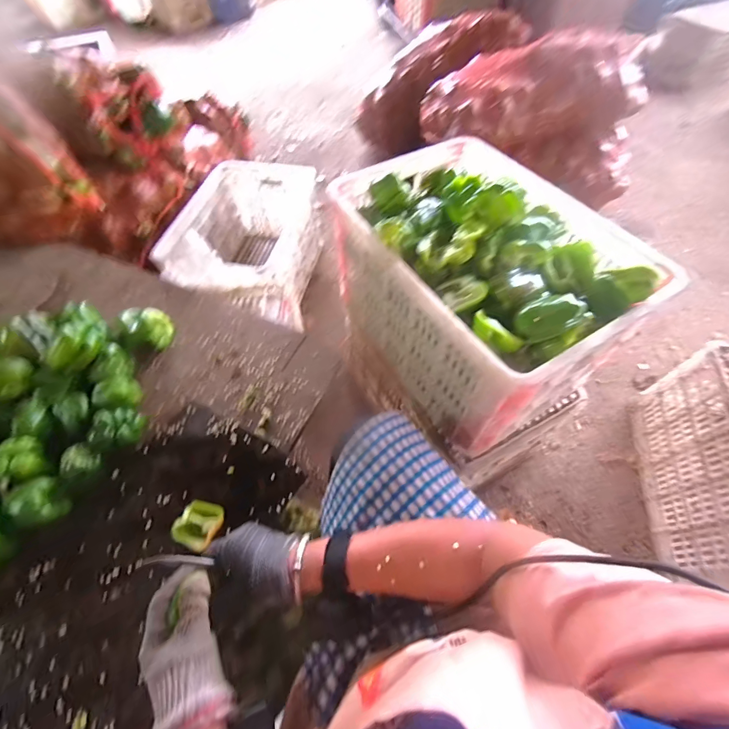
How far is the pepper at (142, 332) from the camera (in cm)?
71.8
